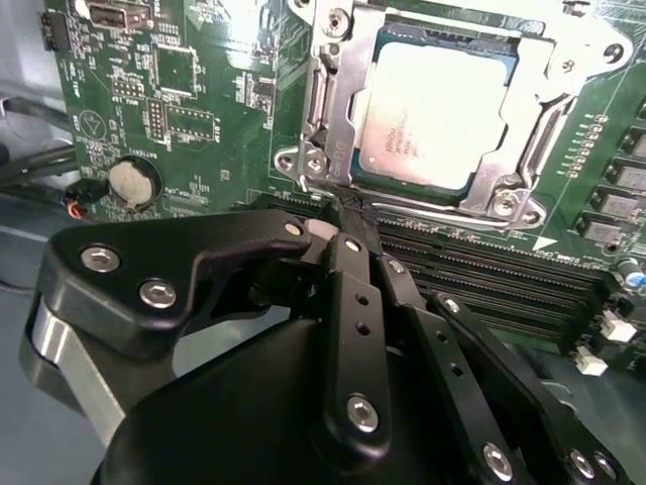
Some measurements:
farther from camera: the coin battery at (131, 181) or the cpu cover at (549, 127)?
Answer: the coin battery
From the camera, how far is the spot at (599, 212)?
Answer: 0.134 m
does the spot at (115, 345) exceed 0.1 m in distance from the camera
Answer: no
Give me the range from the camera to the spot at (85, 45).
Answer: 0.149 m
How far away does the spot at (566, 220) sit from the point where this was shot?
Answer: 0.144 m
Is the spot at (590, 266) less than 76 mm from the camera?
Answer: no
